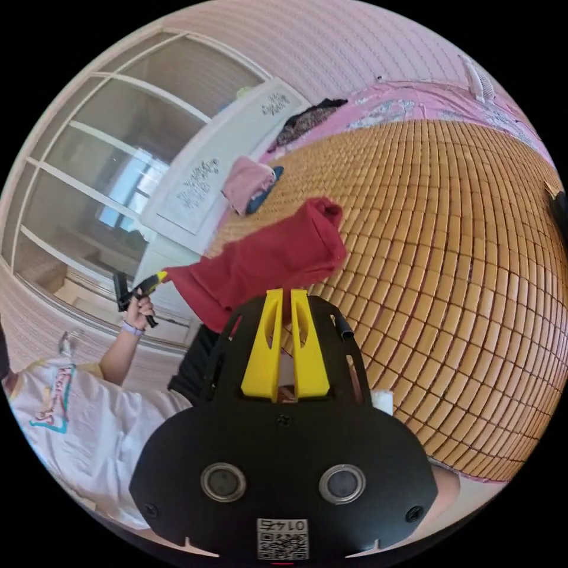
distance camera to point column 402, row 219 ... 0.25 m
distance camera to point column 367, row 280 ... 0.26 m
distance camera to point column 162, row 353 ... 1.25 m
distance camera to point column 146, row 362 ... 1.00 m
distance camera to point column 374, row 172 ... 0.32 m
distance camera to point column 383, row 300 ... 0.23 m
